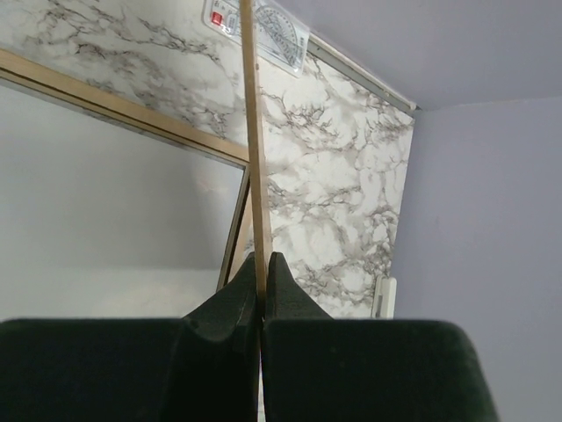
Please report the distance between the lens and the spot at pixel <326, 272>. Close to 0.645m.
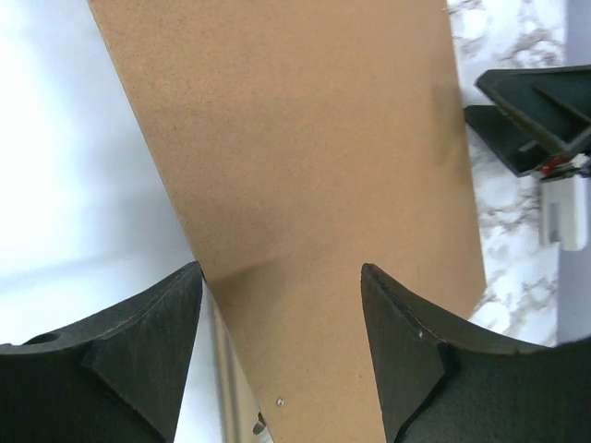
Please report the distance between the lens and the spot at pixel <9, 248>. Close to 0.176m.
